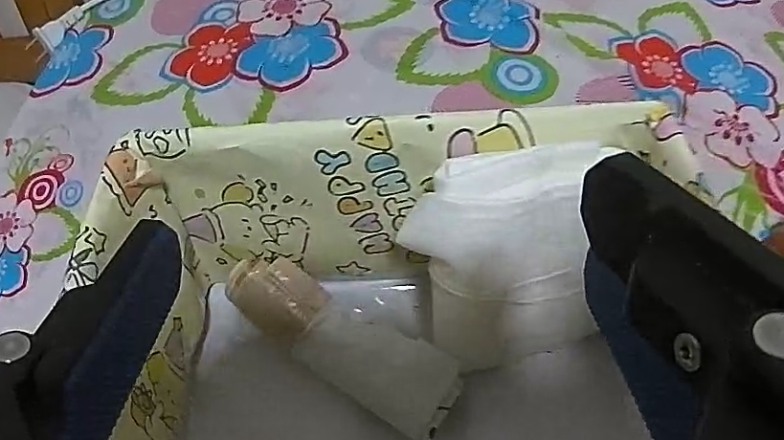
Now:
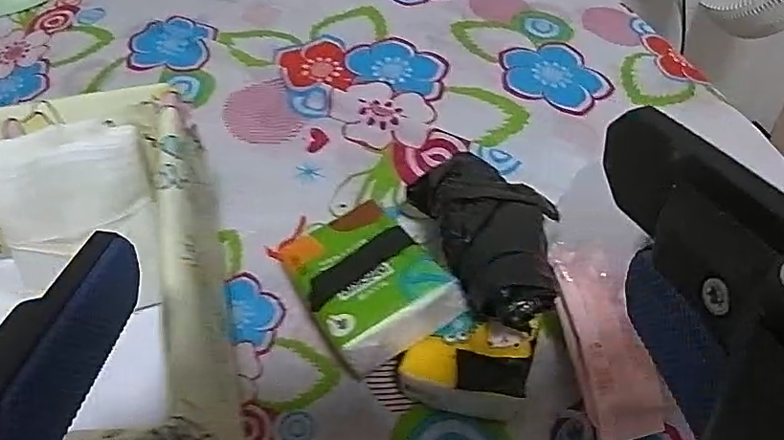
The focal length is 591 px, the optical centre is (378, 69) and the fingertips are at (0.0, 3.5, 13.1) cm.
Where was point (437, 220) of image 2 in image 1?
out of view
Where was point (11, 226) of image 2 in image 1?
[468, 270]
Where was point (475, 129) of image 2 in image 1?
out of view
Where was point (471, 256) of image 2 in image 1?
out of view
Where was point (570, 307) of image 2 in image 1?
out of view
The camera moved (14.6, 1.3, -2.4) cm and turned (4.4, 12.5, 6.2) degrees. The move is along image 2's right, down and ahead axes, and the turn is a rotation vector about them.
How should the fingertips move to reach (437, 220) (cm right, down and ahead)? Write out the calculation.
Same point in image 1: out of view, so can't triangulate
Depth ≈ 25.9 cm
Right of the camera ≈ 2.7 cm
Down from the camera ≈ 6.8 cm
Offset = (right, down, depth) - fingertips = (2.7, 6.8, 25.9) - (0.0, 3.5, 13.1) = (2.7, 3.3, 12.8) cm
Would closing now pinch that exact spot? no
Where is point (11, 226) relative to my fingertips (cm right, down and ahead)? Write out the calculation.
Same point in image 1: (468, 270)
Lens distortion: too large to triangulate
Depth ≈ 19.7 cm
Right of the camera ≈ -14.7 cm
Down from the camera ≈ 6.3 cm
Offset = (right, down, depth) - fingertips = (-14.7, 6.3, 19.7) - (0.0, 3.5, 13.1) = (-14.7, 2.8, 6.6) cm
Would closing now pinch that exact spot? no
